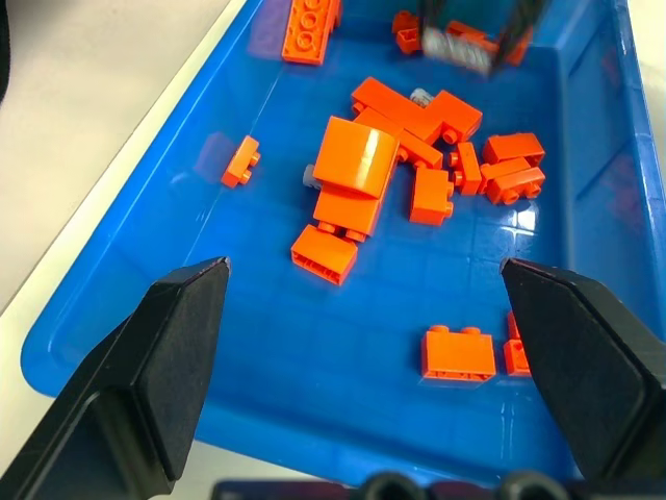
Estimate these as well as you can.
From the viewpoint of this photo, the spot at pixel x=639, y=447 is 6 centimeters away.
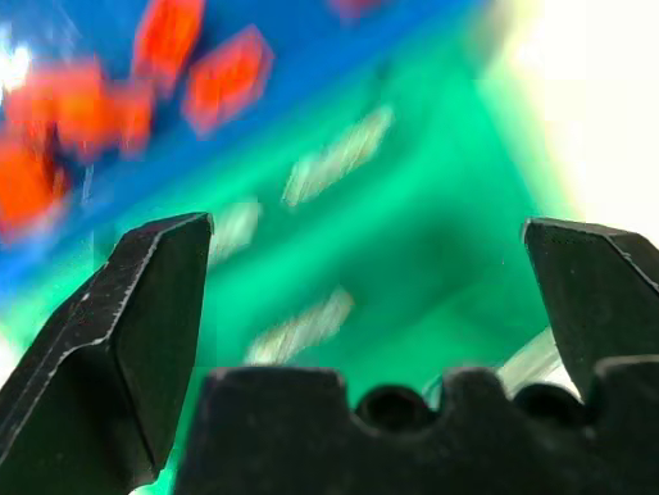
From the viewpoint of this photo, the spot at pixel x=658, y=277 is 7 centimeters away.
